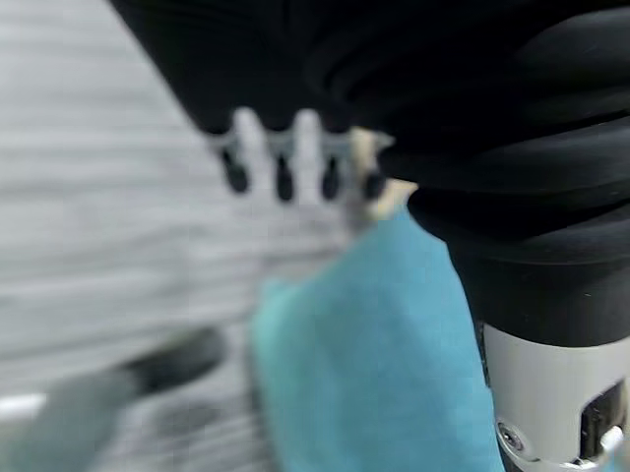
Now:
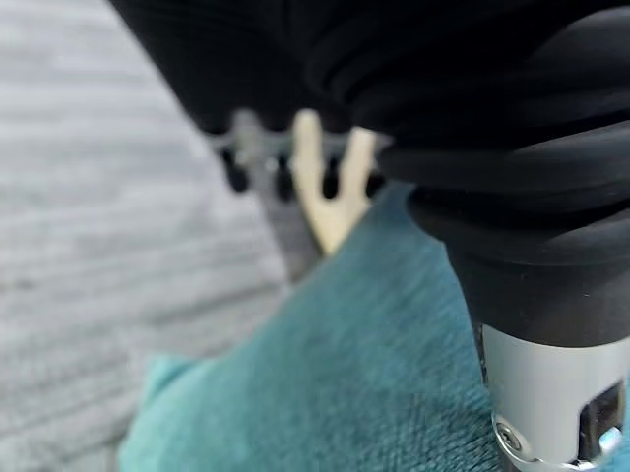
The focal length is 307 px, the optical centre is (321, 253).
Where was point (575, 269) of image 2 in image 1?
on the gripper
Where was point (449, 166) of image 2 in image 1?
on the gripper
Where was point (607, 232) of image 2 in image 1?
on the gripper
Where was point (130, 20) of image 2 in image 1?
on the gripper
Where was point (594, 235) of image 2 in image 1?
on the gripper
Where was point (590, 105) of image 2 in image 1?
on the gripper
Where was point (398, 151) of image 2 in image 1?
on the gripper
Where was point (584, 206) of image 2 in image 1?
on the gripper
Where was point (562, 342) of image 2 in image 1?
on the gripper
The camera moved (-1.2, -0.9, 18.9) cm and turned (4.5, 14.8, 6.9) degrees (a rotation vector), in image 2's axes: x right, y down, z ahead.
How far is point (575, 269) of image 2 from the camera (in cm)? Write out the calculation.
Match in image 1: it moves with the camera, so can't triangulate
Estimated depth: about 6.8 cm
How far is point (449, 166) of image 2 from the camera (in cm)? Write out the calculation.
Match in image 1: it moves with the camera, so can't triangulate
Estimated depth: about 6.3 cm
